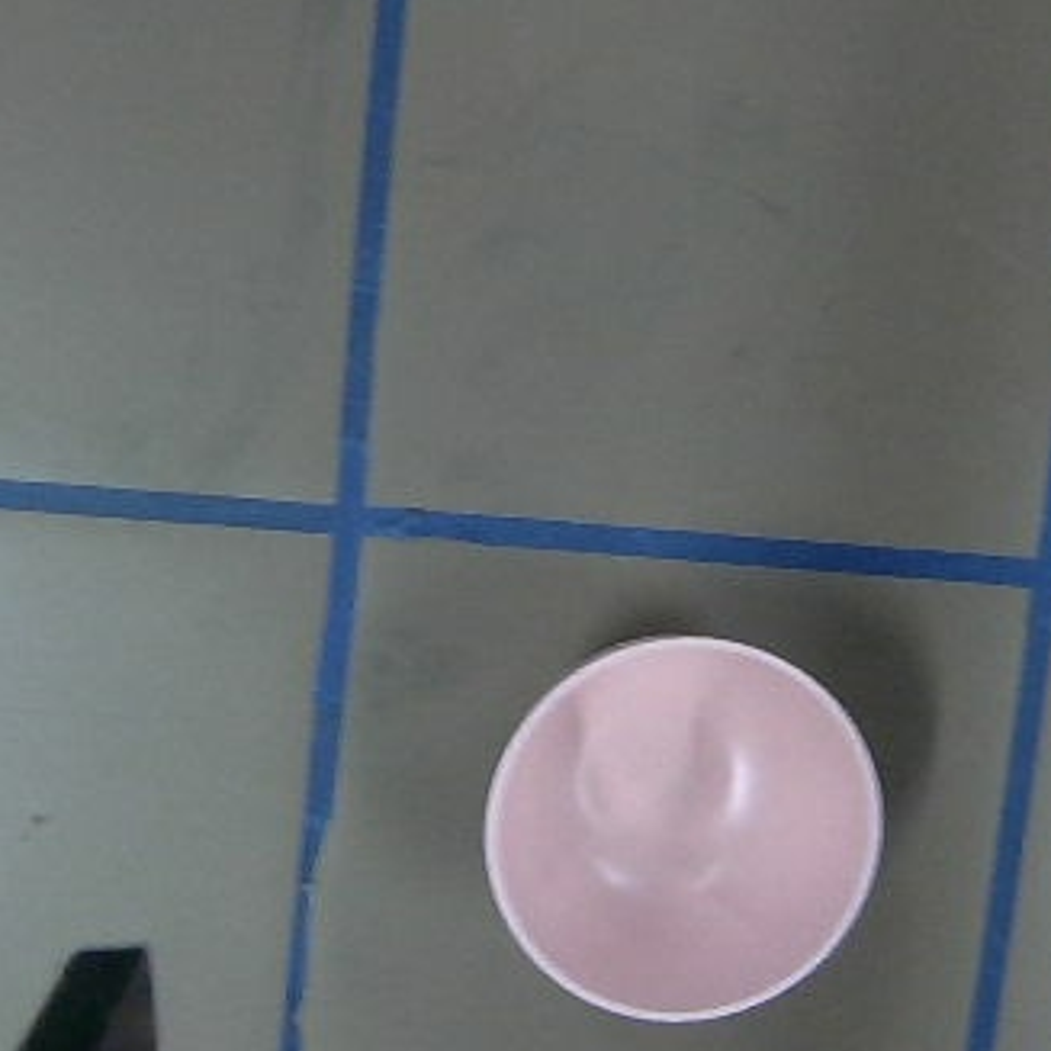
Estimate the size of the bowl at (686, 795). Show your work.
True span: about 12.0 cm
Edge pixels: (486, 829), (882, 829)
Span in pixels = 882 - 486 = 396 px
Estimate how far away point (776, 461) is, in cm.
49.5
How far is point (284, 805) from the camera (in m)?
0.501
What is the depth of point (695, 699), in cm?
49.7
